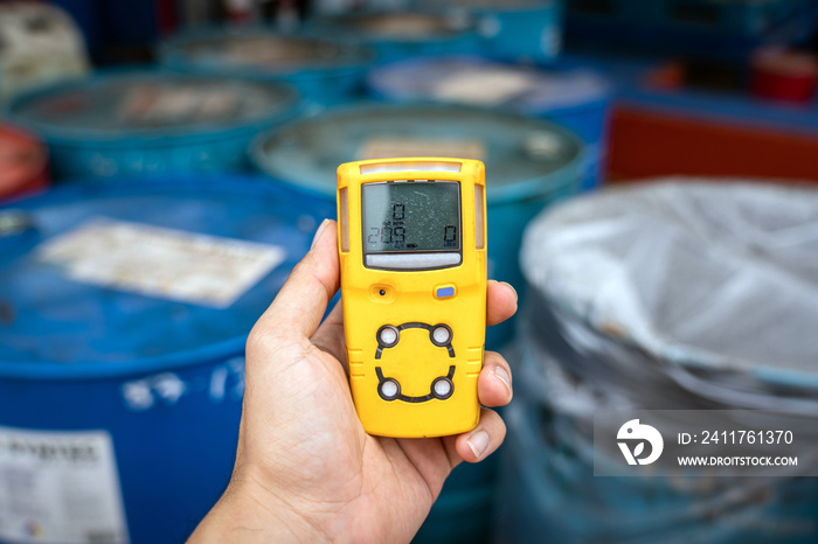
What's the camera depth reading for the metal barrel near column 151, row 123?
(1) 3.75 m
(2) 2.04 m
(2) 2.04 m
